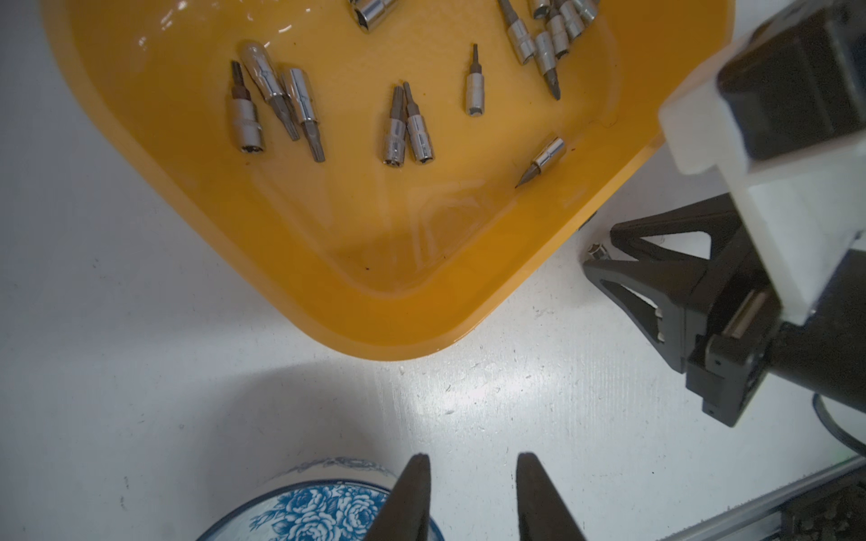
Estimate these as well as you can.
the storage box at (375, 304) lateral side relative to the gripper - left
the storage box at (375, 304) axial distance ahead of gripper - 7.7 cm
